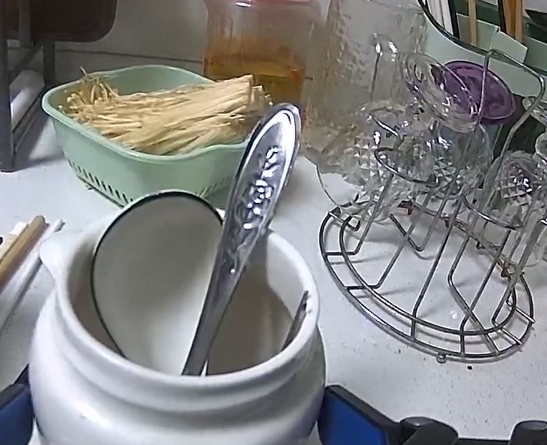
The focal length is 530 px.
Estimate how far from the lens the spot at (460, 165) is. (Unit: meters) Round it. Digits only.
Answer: 0.35
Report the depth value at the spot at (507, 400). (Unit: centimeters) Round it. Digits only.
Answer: 29
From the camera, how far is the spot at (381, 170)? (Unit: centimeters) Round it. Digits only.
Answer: 35
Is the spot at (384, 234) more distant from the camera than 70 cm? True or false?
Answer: False.
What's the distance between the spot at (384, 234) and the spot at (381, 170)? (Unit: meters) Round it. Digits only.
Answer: 0.07
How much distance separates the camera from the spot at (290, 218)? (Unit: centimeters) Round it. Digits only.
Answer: 40
